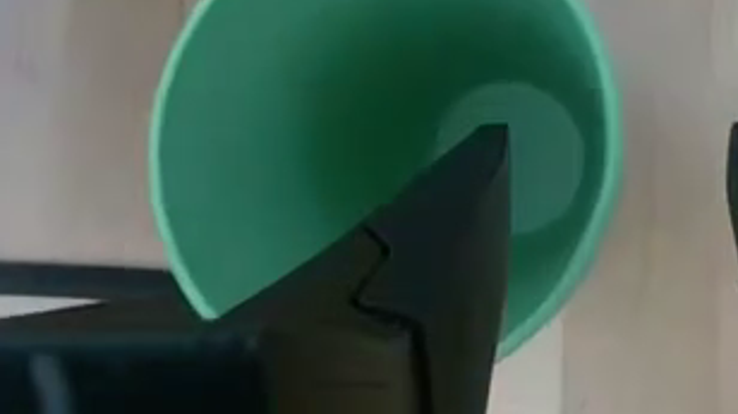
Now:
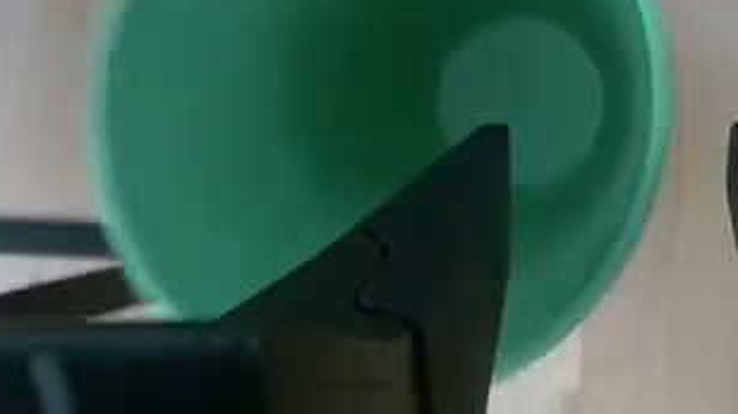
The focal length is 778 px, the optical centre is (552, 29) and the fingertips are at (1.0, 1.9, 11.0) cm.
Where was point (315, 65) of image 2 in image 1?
[331, 127]
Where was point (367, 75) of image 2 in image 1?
[374, 137]
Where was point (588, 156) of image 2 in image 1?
[568, 210]
